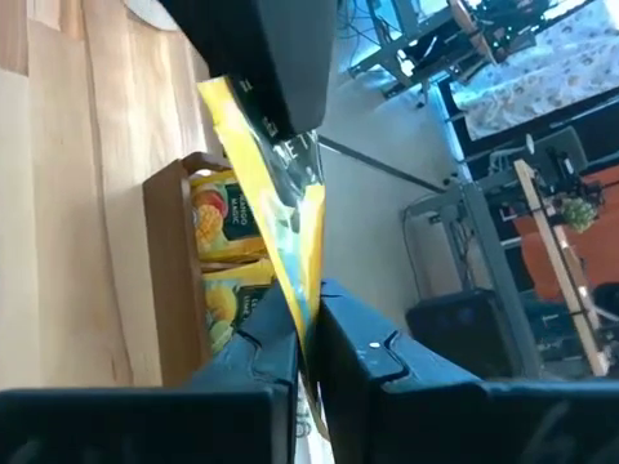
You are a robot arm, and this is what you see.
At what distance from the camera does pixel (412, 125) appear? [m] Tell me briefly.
In camera coordinates, pixel (412, 125) has a depth of 3.857m.
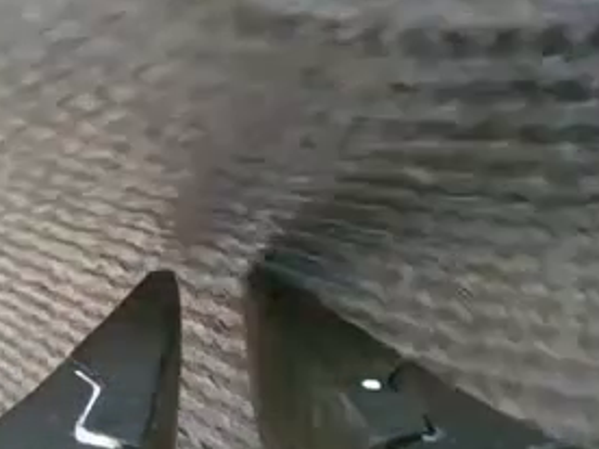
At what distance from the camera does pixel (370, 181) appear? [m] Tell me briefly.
In camera coordinates, pixel (370, 181) has a depth of 0.084m.
